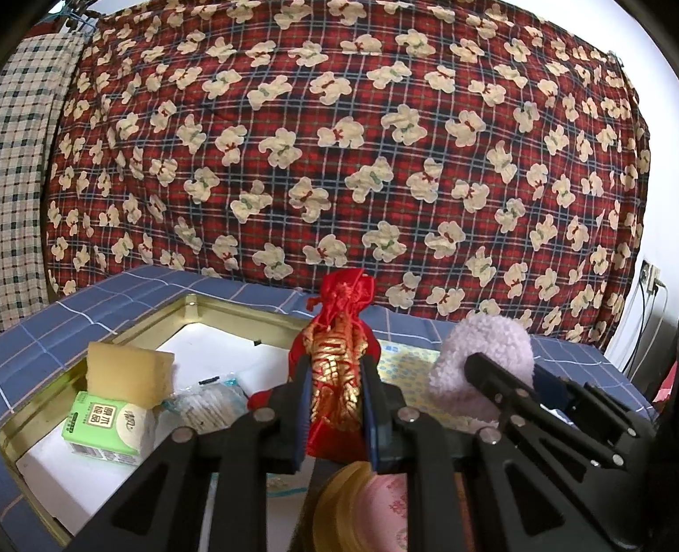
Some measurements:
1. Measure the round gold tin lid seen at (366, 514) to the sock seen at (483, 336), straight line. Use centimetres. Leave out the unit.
12.3
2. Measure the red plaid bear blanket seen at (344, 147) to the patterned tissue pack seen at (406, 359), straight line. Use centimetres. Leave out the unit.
33.4
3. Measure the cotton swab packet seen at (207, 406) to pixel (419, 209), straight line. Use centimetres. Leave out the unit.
41.2
